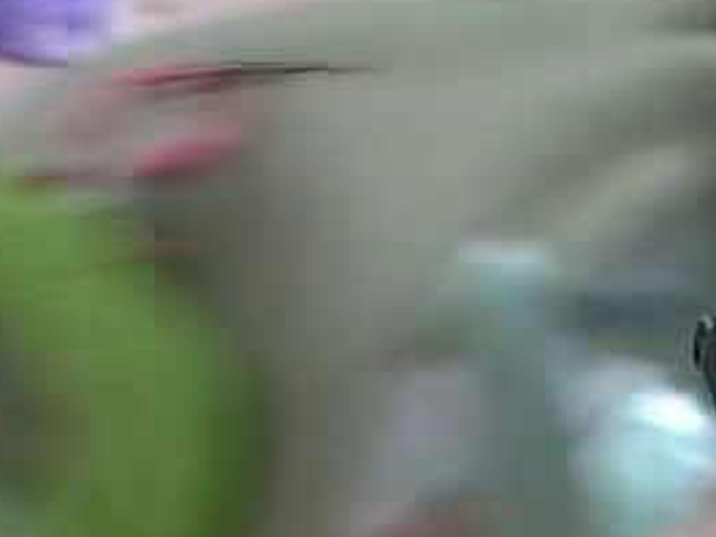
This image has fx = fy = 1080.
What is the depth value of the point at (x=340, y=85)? The point at (x=340, y=85) sits about 6.2 inches away.
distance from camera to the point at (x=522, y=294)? Around 5.6 inches.
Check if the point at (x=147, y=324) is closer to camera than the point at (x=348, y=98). Yes
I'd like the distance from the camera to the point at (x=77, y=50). The point at (x=77, y=50) sits about 19.9 inches away.
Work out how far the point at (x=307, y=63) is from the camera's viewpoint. I'd say 6.5 inches.
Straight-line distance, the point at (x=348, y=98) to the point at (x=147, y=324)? The distance is about 1.8 inches.
